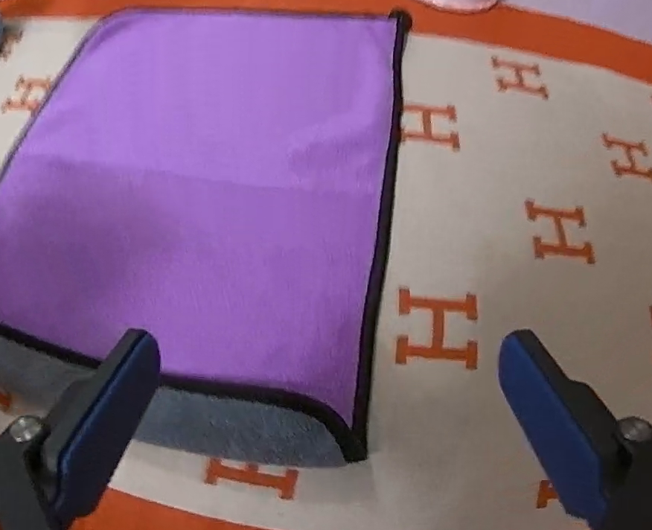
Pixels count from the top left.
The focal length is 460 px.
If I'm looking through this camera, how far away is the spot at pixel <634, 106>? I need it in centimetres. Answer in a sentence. The distance between the lens and the spot at pixel <634, 106> is 32.7 centimetres.
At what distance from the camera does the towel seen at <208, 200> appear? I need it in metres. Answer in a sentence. From where the picture was taken, the towel seen at <208, 200> is about 0.275 metres away.
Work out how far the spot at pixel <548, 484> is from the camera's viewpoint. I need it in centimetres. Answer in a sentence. In this image, the depth of the spot at pixel <548, 484> is roughly 20.8 centimetres.
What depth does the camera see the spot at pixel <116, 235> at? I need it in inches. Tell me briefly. The depth of the spot at pixel <116, 235> is 10.4 inches.
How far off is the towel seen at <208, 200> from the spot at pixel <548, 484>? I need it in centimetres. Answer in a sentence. The spot at pixel <548, 484> and the towel seen at <208, 200> sit about 26.1 centimetres from each other.
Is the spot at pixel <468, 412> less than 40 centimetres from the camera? Yes
